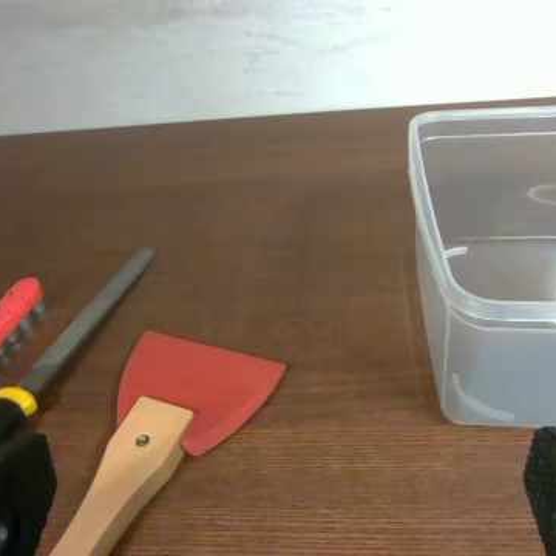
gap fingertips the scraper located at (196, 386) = 205 mm
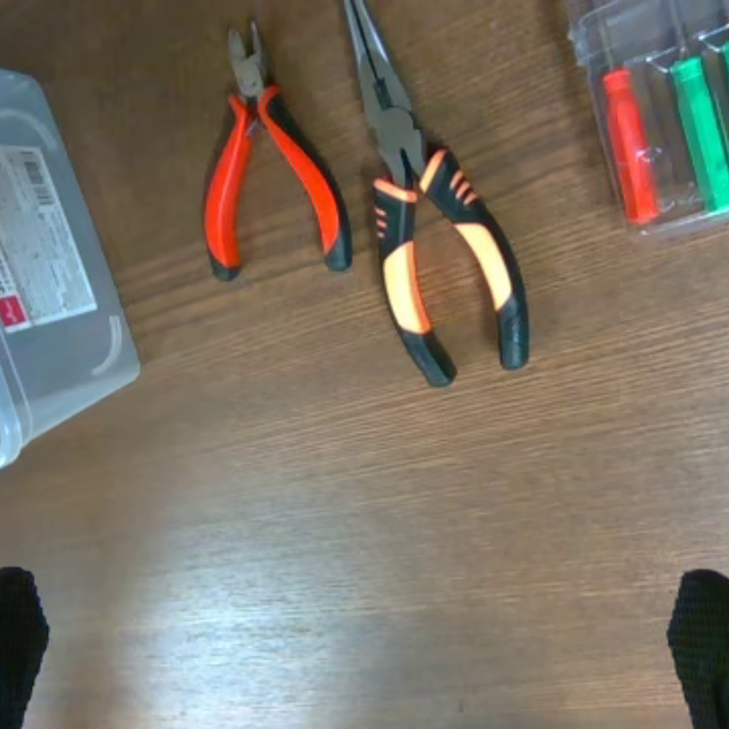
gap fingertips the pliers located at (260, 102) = 239 mm
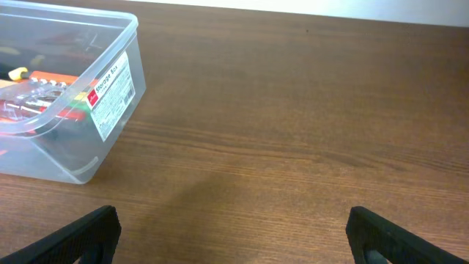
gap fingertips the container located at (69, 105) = 163 mm
